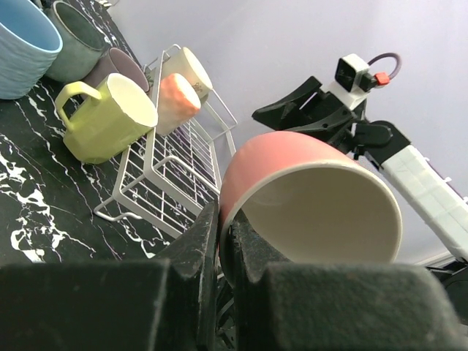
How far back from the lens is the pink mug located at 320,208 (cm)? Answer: 17.0 centimeters
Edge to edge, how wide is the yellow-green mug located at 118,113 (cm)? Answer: 12.1 centimeters
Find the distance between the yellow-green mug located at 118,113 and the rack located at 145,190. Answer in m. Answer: 0.181 meters
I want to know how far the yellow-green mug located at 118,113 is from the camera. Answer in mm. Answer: 334 millimeters
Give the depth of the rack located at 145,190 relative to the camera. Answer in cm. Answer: 48.6 centimeters
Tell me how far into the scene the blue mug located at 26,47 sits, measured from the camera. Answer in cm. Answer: 29.4 centimeters
